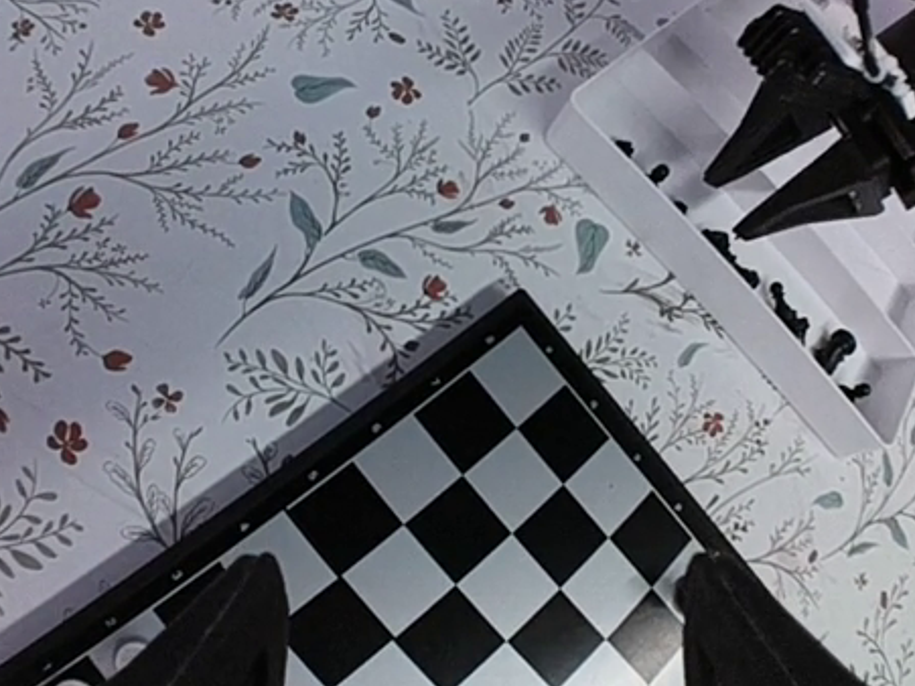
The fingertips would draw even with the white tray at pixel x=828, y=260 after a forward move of 27 cm.
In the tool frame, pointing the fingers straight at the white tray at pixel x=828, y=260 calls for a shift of 20 cm right and 9 cm down.
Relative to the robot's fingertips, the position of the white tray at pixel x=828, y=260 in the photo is higher.
